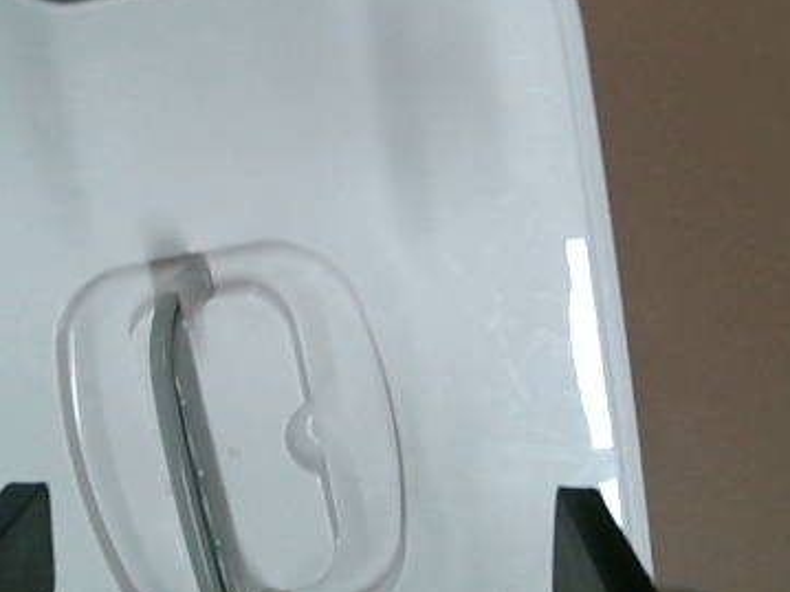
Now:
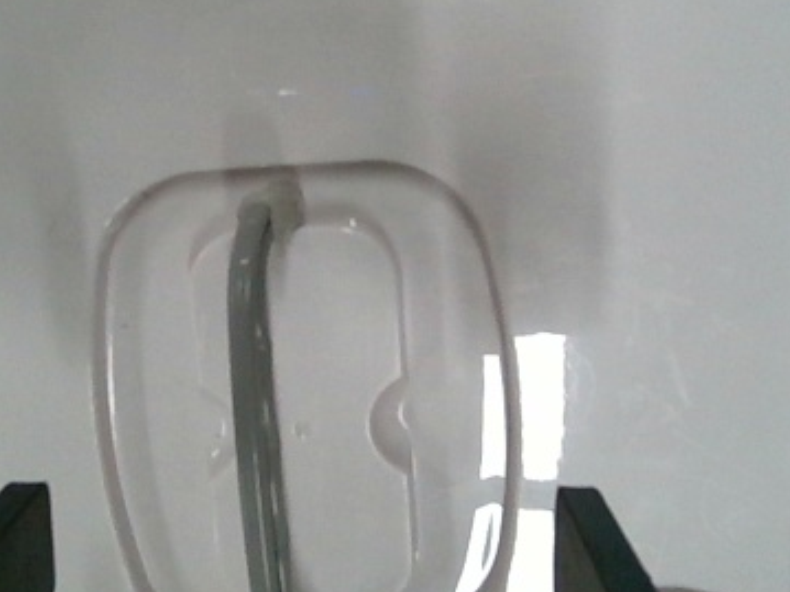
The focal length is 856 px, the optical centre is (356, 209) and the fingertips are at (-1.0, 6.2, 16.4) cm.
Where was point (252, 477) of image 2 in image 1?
[184, 495]
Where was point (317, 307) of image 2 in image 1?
[232, 358]
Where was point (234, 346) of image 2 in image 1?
[162, 398]
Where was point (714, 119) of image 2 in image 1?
[514, 183]
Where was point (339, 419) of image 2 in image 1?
[261, 441]
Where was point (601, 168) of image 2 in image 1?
[434, 227]
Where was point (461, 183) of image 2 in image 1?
[329, 250]
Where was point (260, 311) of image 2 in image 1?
[178, 370]
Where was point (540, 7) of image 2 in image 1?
[370, 111]
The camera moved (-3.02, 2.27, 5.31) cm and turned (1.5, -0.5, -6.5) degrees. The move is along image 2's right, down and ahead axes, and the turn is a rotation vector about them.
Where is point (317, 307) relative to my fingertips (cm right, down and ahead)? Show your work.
Match in image 1: (232, 358)
Lens distortion: small
Without the rotation = (232, 358) rotated by (-1.5, 0.5, 6.5) degrees = (222, 366)
Disparity in x = 222 − 317 = -95 px
Pixels from centre = 222 − 356 = -134 px
Depth = (focal length × move right − pixels from centre × move ahead) / disparity = (856 × (-3.02) − (-134) × 5.31) / (-95) = (-2585.12 − (-711.54)) / (-95) = -1873.58 / (-95) = 19.7 cm
Right of the camera = (x − centre x) × depth / focal length = (317 − 356) × 19.7 / 856 = -0.9 cm
Down from the camera = (y − centre y) × depth / focal length = (307 − 209) × 19.7 / 856 = 2.3 cm
Offset = (right, down, depth) − fingertips = (-0.9, 2.3, 19.7) − (-1.0, 6.2, 16.4) = (0.1, -3.9, 3.3) cm
Between the fingers? no
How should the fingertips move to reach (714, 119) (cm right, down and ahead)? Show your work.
Match in image 1: (514, 183)
Lens distortion: small
Without the rotation = (514, 183) rotated by (-1.5, 0.5, 6.5) degrees = (522, 224)
Disparity in x = 522 − 714 = -192 px
Pixels from centre = 522 − 356 = 166 px
Depth = (focal length × move right − pixels from centre × move ahead) / disparity = (856 × (-3.02) − 166 × 5.31) / (-192) = (-2585.12 − 881.46) / (-192) = -3466.58 / (-192) = 18.1 cm
Right of the camera = (x − centre x) × depth / focal length = (714 − 356) × 18.1 / 856 = 7.6 cm
Down from the camera = (y − centre y) × depth / focal length = (119 − 209) × 18.1 / 856 = -1.9 cm
Offset = (right, down, depth) − fingertips = (7.6, -1.9, 18.1) − (-1.0, 6.2, 16.4) = (8.6, -8.1, 1.7) cm
Between the fingers? no
